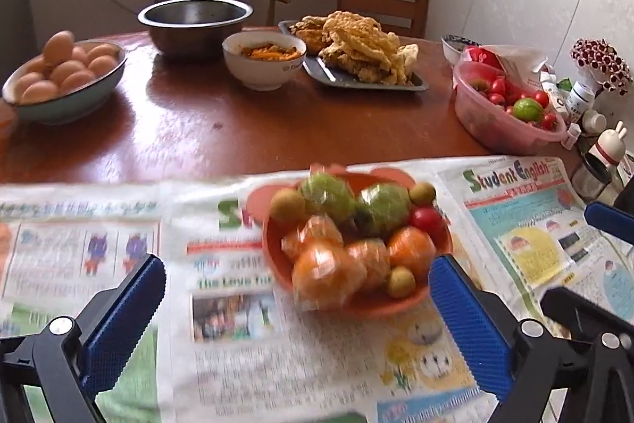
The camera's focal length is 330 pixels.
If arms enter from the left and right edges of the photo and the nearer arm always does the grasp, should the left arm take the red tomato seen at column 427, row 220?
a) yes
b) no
b) no

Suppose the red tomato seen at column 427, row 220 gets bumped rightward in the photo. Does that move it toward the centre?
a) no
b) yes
a) no

